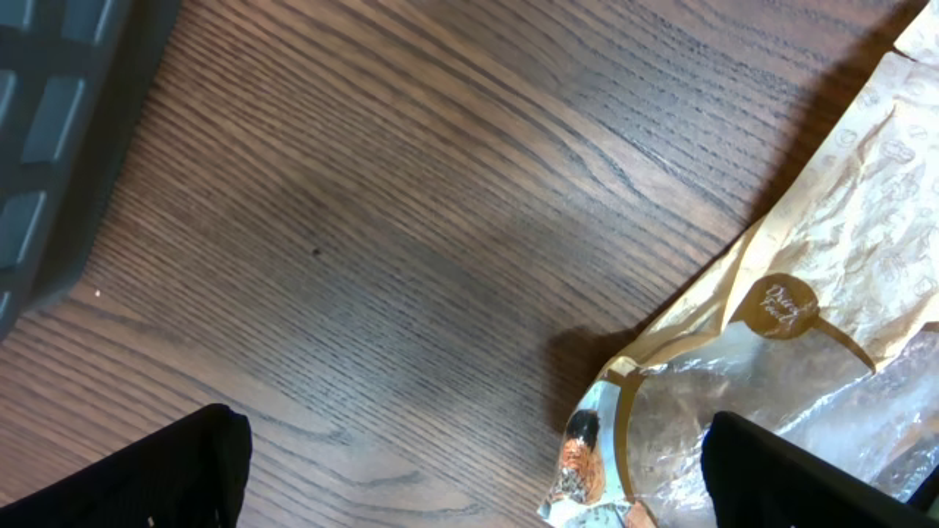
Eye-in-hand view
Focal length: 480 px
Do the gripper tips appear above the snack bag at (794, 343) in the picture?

no

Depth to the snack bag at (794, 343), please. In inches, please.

6.3 inches

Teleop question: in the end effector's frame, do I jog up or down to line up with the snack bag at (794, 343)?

down

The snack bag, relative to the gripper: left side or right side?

right

